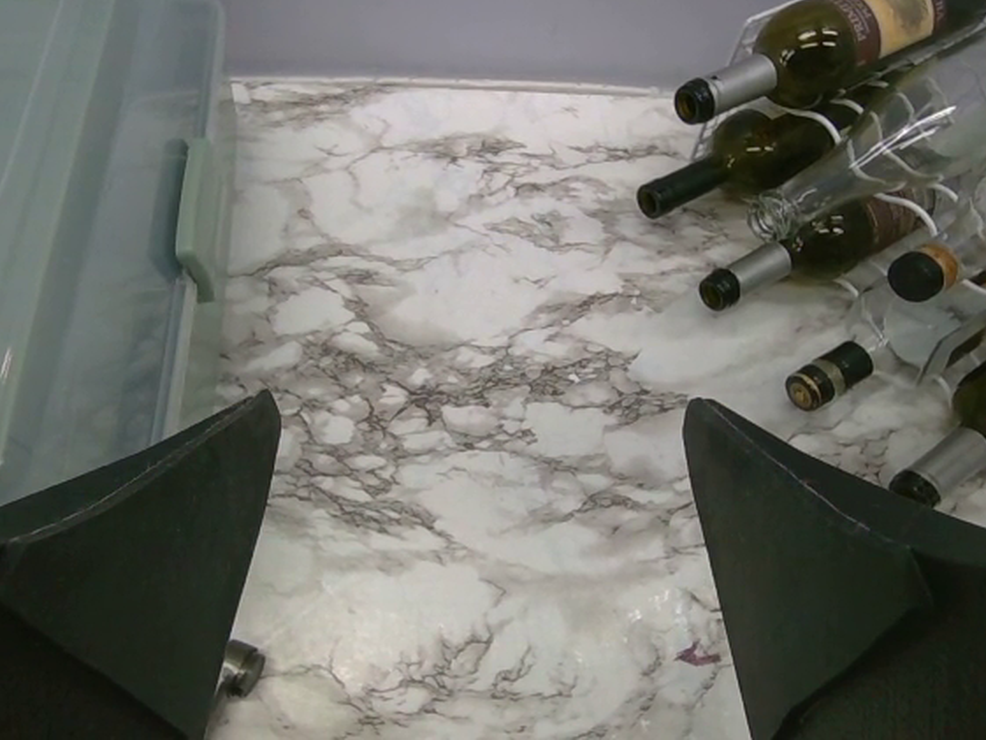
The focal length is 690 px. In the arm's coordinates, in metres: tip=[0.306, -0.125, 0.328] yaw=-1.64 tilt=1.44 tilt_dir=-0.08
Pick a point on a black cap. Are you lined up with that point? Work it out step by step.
Black cap: pixel (918, 278)
Going straight down, the gripper lands at: (450, 636)
Offset right in the image ≈ 0.251 m
Offset up in the image ≈ 0.166 m
Image right, in the arm's axes = (cos(yaw), sin(yaw)) = (cos(-1.64), sin(-1.64)) = (-0.069, -0.998)
Image up, in the arm's axes = (-sin(yaw), cos(yaw)) = (0.998, -0.069)
Move = offset right · image right + offset up · image up = 0.251 · (-0.069, -0.998) + 0.166 · (0.998, -0.069) = (0.148, -0.262) m
Goal = tip + move = (0.306, -0.125) + (0.148, -0.262) = (0.454, -0.387) m
Distance to move = √(0.148² + (-0.262)²) = 0.301 m
Lined up (within 0.02 m)? 0.301 ≥ 0.02, so no
